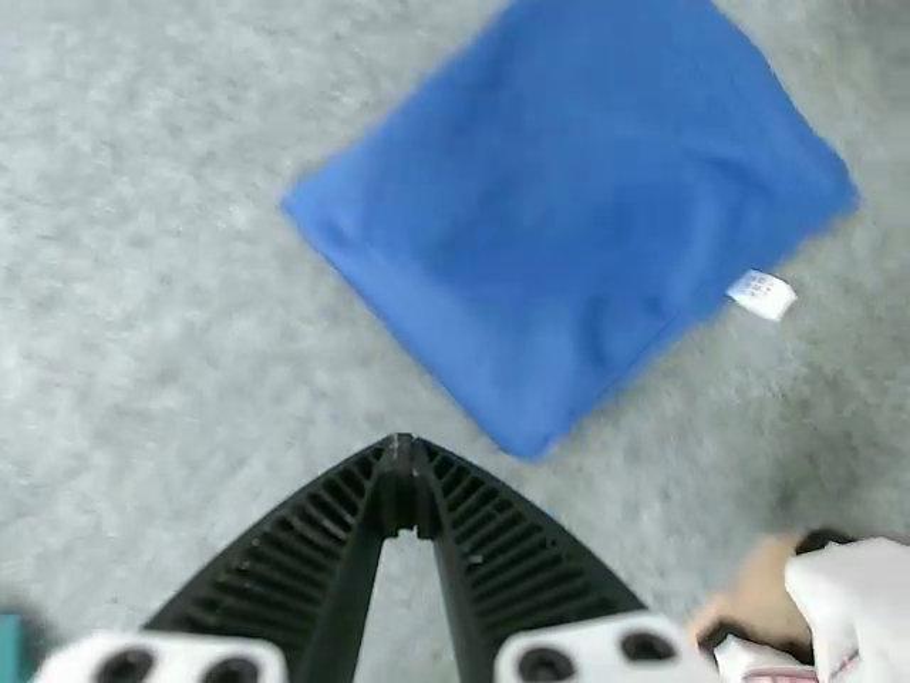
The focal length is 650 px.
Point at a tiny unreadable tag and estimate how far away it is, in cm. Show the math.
Position in the image: (762, 295)
Edges: (738, 280), (788, 309)
Size in pixels = √((788 − 738)² + (309 − 280)²) = 58 px
True size ≈ 2.4 cm
Distance = focal length × true size ÷ size in pixels = 650 × 2.4 ÷ 58 = 26.9 cm
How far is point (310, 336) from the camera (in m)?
0.260
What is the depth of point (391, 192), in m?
0.252
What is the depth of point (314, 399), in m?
0.260
